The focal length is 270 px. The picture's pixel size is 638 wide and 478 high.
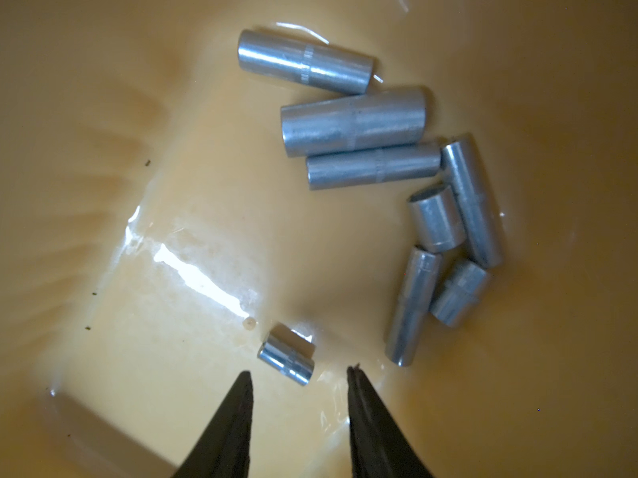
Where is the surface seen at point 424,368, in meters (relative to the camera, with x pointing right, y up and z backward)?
(0.045, -0.053, -0.120)

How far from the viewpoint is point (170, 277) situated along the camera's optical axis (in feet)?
0.372

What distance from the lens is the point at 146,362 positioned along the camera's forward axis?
4.82 inches

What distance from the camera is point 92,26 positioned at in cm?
6.5

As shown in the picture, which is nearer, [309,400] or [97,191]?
[97,191]

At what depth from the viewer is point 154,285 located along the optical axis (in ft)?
0.374

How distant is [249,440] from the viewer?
0.284 feet

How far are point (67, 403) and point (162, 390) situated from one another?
4.7cm

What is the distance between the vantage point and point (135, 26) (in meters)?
0.073

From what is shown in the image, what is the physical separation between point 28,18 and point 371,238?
11.0 cm

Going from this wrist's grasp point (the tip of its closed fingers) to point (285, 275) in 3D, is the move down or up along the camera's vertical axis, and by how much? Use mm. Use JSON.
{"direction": "up", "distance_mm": 35}

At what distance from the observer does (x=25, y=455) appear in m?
0.117

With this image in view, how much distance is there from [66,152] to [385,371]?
0.457ft

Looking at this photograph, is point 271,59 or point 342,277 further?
point 342,277

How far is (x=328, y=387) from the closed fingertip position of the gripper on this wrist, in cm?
3.4

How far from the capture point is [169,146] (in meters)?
0.101

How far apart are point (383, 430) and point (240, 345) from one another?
0.244ft

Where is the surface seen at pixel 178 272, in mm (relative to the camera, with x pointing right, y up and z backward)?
(-61, -13, -113)

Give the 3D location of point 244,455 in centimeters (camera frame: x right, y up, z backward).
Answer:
(-2.3, -6.2, -8.2)

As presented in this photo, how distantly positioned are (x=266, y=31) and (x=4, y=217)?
96 millimetres

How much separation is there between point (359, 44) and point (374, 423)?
111 millimetres

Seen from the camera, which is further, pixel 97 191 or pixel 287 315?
pixel 287 315

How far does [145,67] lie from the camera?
0.081 metres

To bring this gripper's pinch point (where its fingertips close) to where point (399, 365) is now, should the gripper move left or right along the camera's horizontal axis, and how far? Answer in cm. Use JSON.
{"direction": "right", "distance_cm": 4.0}

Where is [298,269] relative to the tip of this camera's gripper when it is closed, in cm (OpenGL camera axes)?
(-0.5, 3.7, -1.8)
